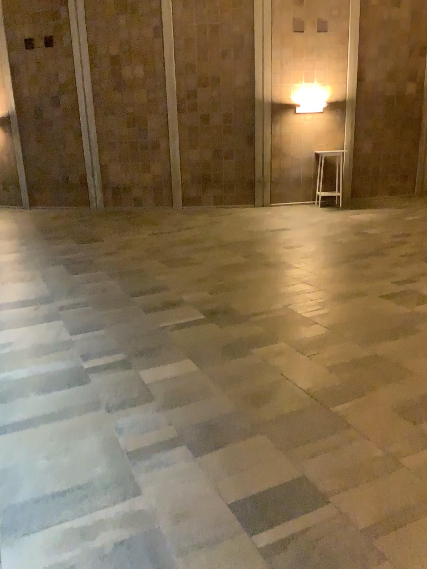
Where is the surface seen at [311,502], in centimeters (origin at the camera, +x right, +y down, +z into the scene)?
(43, 97, 205)

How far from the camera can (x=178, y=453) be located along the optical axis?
2.40 meters

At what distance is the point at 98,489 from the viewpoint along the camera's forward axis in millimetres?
2168

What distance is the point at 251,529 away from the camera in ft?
6.31

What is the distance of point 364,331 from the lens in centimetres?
384

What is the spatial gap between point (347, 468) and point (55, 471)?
1.40 m

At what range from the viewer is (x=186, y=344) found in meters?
3.71

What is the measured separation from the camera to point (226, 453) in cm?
239

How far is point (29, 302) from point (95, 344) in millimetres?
1413

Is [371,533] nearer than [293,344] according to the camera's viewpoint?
Yes

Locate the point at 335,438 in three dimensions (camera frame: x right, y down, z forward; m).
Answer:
(0.65, 0.84, 2.48)

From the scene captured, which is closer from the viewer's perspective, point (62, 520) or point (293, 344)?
point (62, 520)

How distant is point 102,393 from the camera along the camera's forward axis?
9.87 ft

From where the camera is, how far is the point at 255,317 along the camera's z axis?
13.8 ft

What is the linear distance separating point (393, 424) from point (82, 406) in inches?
70.8

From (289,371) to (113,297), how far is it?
7.46 feet

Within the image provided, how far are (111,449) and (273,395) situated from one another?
1031 millimetres

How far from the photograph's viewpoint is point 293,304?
4.49m

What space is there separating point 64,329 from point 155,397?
1514 mm

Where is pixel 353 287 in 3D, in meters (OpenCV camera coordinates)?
(1.48, 0.09, 4.95)
